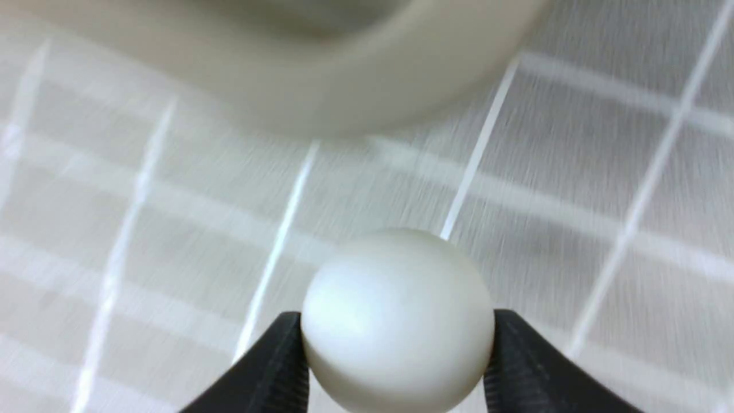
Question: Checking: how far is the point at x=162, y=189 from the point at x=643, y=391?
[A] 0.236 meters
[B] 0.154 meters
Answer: B

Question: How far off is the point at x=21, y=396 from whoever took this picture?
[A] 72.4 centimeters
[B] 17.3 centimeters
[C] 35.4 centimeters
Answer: B

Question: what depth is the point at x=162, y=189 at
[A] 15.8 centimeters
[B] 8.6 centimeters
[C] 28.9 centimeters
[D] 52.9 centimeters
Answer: A

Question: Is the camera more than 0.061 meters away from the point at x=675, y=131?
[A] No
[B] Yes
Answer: B

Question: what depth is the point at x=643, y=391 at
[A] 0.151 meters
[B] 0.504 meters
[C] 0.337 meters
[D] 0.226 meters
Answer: A

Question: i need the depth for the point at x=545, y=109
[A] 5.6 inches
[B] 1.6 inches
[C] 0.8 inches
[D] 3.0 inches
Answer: A

